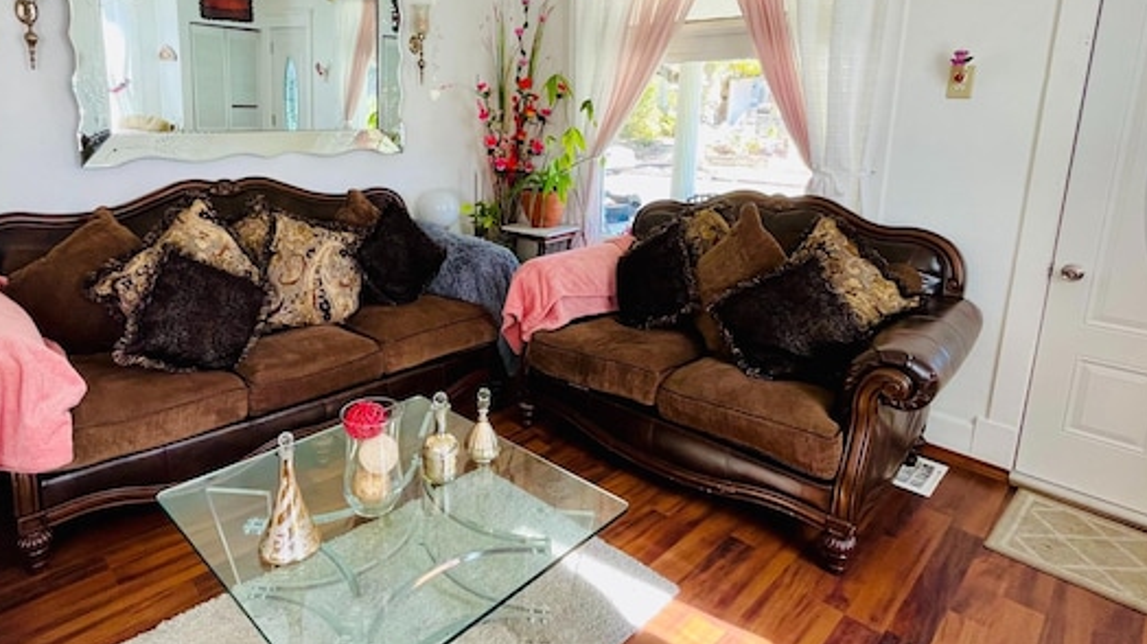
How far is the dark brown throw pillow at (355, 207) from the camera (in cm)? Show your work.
Edge pixels: (342, 199), (379, 218)
Physical size ≈ 20.7 cm
Size in the image = √((379 - 342)² + (218 - 199)²) = 42 px
Focal length ≈ 710 px
Depth = focal length × physical size / size in the image = 710 × 20.7 / 42 = 349.9 cm
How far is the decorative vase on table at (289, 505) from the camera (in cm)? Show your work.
Edge pixels: (292, 433), (270, 567)
Physical size ≈ 32.3 cm
Size in the image = √((292 - 270)² + (567 - 433)²) = 136 px
Depth = focal length × physical size / size in the image = 710 × 32.3 / 136 = 168.6 cm
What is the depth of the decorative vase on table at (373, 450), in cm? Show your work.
Edge pixels: (375, 397), (380, 517)
Physical size ≈ 30.8 cm
Size in the image = √((380 - 375)² + (517 - 397)²) = 120 px
Depth = focal length × physical size / size in the image = 710 × 30.8 / 120 = 182.2 cm
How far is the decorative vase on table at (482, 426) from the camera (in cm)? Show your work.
Edge pixels: (478, 390), (490, 465)
Physical size ≈ 23.0 cm
Size in the image = √((490 - 478)² + (465 - 390)²) = 76 px
Depth = focal length × physical size / size in the image = 710 × 23.0 / 76 = 214.9 cm
